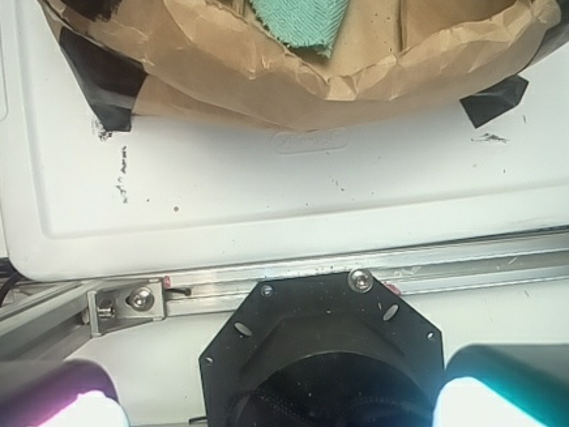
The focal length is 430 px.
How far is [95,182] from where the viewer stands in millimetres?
276

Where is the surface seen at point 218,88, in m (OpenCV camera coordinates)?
(-0.025, -0.048, 0.164)

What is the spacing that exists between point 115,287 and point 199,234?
2.48 inches

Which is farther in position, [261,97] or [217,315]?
[217,315]

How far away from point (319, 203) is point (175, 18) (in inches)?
6.07

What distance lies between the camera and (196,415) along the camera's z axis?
0.939ft

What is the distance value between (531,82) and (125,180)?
26.8 cm

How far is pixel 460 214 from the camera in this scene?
275 mm

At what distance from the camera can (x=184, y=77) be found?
165 mm

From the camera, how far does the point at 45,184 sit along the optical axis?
0.277 meters

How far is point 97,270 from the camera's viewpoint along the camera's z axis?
276 mm

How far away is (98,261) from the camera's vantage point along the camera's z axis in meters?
0.275

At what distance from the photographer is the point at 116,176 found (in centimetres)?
27.6

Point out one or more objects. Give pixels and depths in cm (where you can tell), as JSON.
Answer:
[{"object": "white plastic lid", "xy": [298, 196], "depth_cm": 27.5}, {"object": "aluminium rail", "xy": [415, 276]}]

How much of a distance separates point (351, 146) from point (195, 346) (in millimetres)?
169

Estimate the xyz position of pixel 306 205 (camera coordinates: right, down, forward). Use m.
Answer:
(0.014, -0.005, 0.276)

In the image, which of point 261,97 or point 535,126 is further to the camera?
point 535,126
